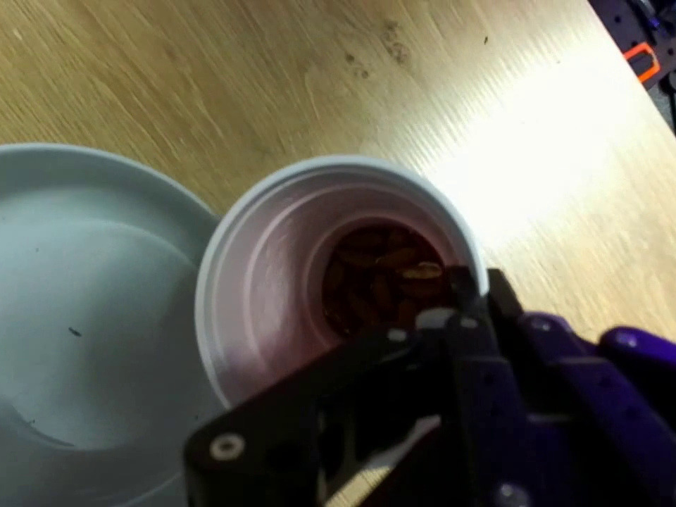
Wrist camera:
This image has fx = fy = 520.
### what is distance of the small dark fleck at (74, 332) to the camera
I need it in centimetres.
26.0

### At what distance from the camera does point (475, 280) appear? I need it in centimetres.
15.6

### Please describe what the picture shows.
A dark gripper is at the rim of a pale cup with brown pieces inside, next to a pale grey bowl on a wooden surface.

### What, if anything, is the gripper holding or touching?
A pale cup

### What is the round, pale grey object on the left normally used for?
It is a bowl, which is normally used for holding or serving food.

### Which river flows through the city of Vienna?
The Danube flows through Vienna.

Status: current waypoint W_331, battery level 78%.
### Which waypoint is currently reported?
W_331

